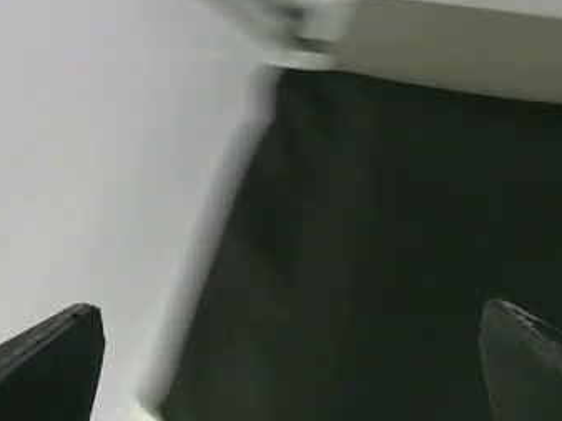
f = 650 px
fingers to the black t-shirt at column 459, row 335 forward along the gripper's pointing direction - 0.058 metres.
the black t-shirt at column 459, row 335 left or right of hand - Right.
